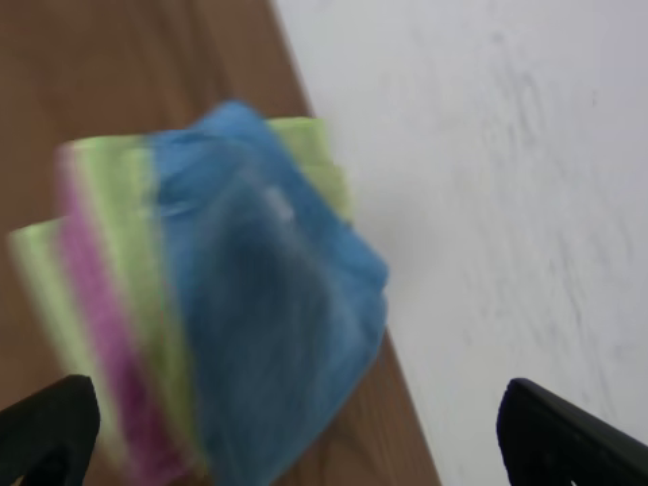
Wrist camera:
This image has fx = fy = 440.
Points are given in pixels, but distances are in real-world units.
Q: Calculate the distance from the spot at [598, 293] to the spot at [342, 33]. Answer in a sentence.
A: The distance separating the spot at [598, 293] and the spot at [342, 33] is roughly 11.2 inches.
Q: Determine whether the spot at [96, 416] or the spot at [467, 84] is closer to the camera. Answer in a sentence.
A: Comparing the spot at [96, 416] and the spot at [467, 84], the smaller distance from the camera belongs to the spot at [96, 416].
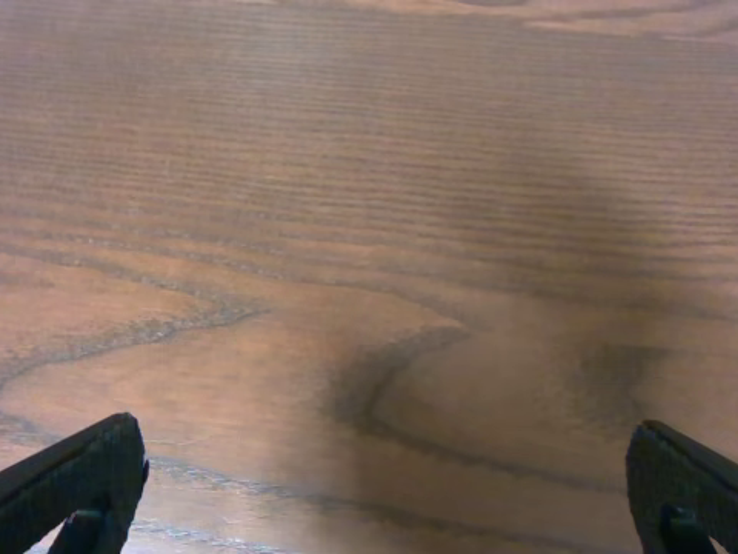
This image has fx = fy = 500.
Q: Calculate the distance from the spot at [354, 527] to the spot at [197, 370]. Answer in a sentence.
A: The distance separating the spot at [354, 527] and the spot at [197, 370] is roughly 3.1 inches.
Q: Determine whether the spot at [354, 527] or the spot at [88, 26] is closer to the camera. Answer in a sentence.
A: Comparing the spot at [354, 527] and the spot at [88, 26], the smaller distance from the camera belongs to the spot at [354, 527].
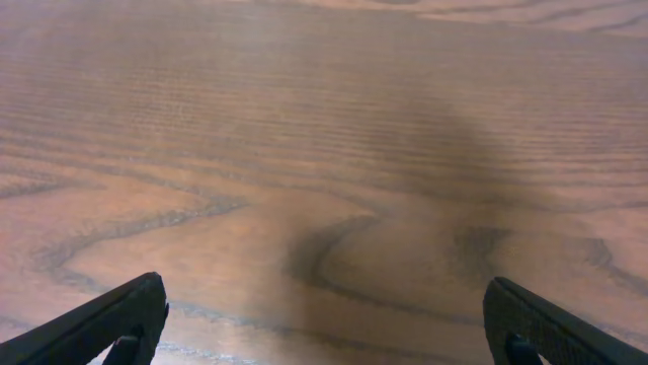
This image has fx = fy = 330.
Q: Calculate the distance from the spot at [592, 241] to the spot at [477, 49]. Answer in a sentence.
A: The distance separating the spot at [592, 241] and the spot at [477, 49] is roughly 6.2 inches.
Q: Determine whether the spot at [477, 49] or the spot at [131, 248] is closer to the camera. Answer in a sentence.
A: Comparing the spot at [477, 49] and the spot at [131, 248], the smaller distance from the camera belongs to the spot at [131, 248].
